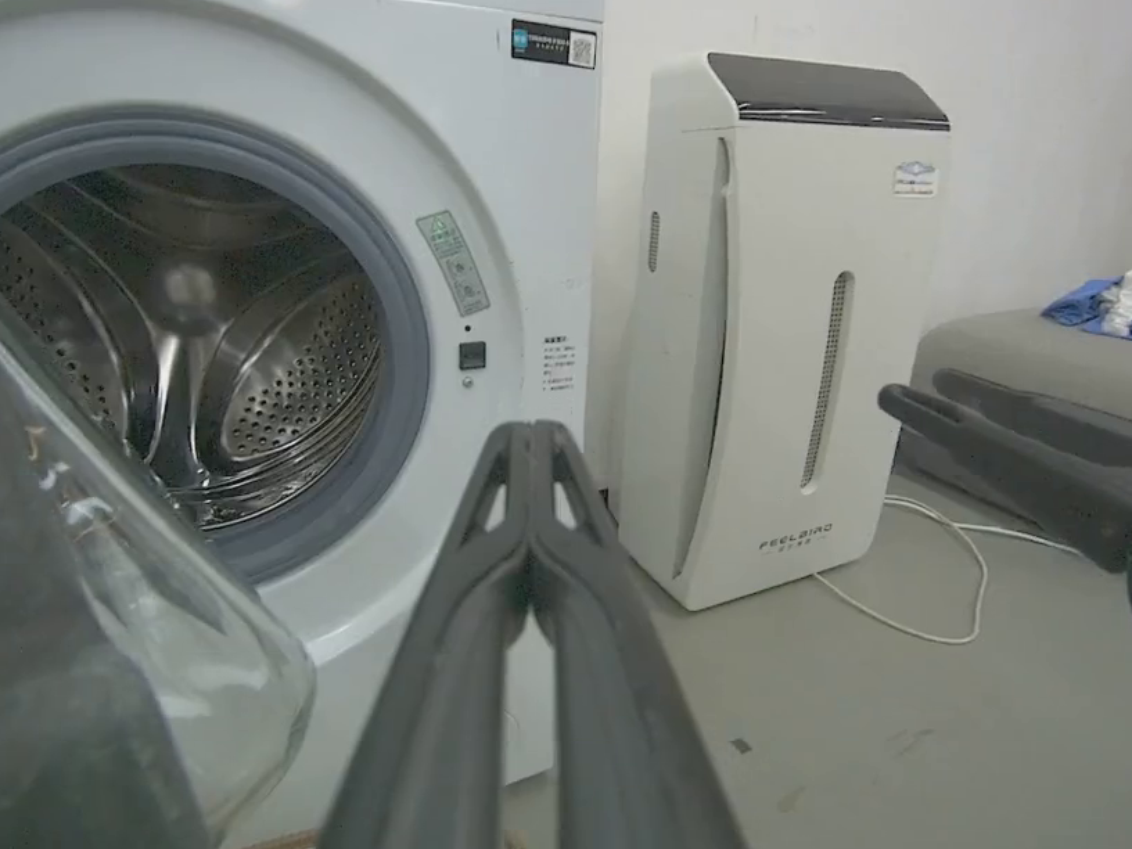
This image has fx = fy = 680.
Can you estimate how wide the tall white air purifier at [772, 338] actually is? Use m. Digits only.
0.415

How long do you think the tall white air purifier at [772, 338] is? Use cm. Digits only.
74.5

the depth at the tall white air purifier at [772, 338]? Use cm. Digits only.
85.6

